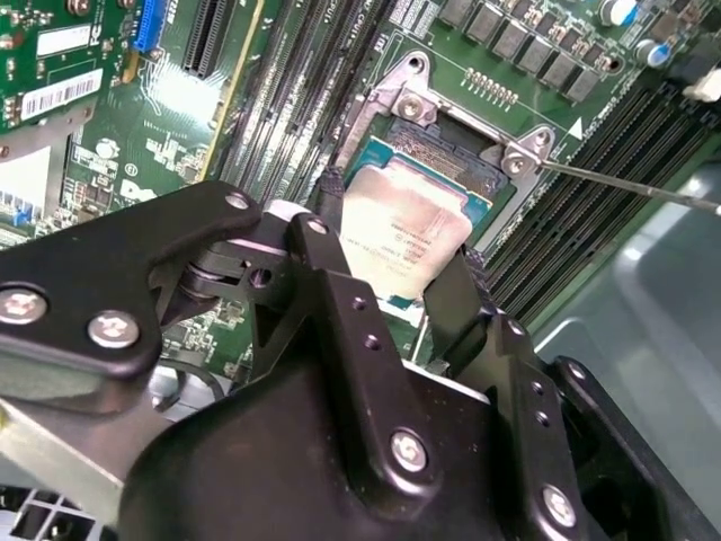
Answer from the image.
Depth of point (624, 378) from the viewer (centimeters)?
It's about 17.1 centimeters away.

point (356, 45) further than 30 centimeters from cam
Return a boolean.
False

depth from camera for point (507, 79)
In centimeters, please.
It's roughly 15.8 centimeters from the lens.

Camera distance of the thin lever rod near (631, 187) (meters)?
That's 0.130 meters.

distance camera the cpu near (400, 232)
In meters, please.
0.145 meters from the camera.

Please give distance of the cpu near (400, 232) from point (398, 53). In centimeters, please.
Looks like 6.3 centimeters.

